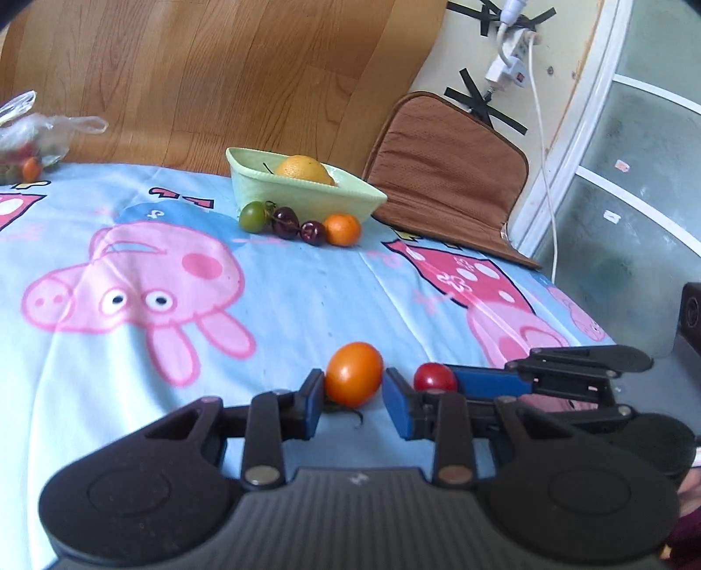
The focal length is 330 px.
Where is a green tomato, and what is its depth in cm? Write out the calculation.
Pixel: (252, 218)
Opposite edges: (253, 201), (253, 233)
Apparent size = 233 - 201 = 32 px
Physical size ≈ 2.9 cm
Depth = focal length · physical size / apparent size = 330 · 2.9 / 32 = 29.9 cm
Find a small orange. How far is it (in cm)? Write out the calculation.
Pixel: (344, 230)
Opposite edges: (326, 230), (361, 230)
Apparent size = 361 - 326 = 35 px
Physical size ≈ 3.6 cm
Depth = focal length · physical size / apparent size = 330 · 3.6 / 35 = 33.9 cm
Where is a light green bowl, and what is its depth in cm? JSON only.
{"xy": [312, 201], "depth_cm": 30.7}
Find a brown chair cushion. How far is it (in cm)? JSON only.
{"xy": [451, 179], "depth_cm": 58.8}
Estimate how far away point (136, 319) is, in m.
0.150
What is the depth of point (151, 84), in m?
0.333
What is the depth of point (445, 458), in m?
0.065
